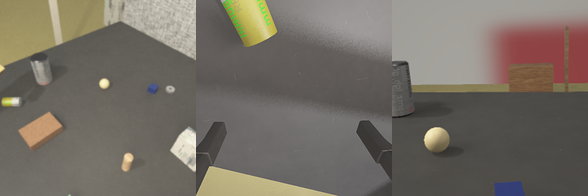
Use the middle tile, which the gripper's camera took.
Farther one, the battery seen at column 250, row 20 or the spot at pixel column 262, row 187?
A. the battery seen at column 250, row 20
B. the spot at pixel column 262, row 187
B
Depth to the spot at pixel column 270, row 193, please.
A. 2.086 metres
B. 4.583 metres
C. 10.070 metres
A
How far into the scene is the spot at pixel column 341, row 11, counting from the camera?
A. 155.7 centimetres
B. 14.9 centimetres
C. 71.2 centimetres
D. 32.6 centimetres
B
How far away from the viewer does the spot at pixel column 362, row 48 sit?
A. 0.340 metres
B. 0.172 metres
B
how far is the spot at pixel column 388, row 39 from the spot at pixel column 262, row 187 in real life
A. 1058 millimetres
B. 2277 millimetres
B
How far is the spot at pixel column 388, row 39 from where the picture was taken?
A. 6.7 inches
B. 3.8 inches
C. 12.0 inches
A
